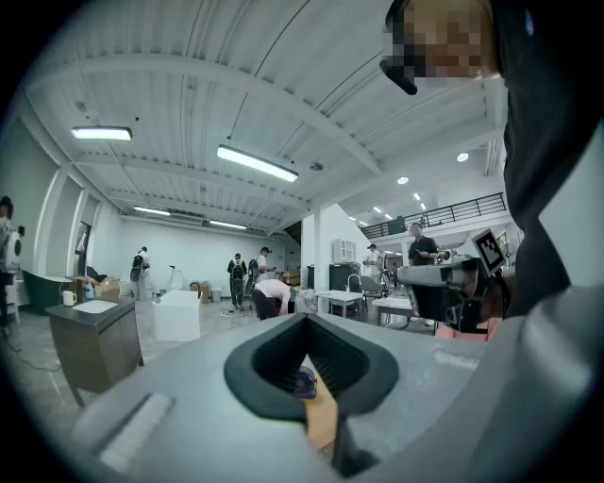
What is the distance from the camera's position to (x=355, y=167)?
2.161 metres

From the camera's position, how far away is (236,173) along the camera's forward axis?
231.8cm

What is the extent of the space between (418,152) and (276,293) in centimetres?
295.0

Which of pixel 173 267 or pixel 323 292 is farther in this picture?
pixel 173 267

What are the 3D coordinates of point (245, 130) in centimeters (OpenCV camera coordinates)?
(-73.8, -144.5, 145.5)

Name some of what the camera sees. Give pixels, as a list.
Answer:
- bin [306,383]

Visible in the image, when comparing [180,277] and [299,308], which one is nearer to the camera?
[299,308]

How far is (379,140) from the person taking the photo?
155.0cm

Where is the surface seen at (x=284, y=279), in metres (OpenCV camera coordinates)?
(-0.526, 0.970, 3.779)

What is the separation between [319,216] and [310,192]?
1.869 ft

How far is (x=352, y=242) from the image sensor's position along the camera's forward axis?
470.4cm

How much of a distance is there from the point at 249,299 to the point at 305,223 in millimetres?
3309

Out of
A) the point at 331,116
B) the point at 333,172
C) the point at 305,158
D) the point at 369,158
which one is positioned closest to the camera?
the point at 331,116

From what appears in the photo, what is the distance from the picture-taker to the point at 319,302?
8.786 feet

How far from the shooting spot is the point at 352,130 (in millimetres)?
1430

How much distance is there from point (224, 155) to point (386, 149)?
222.9 centimetres

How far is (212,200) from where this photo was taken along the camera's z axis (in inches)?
127.84

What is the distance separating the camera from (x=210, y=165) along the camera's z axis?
2.037 metres
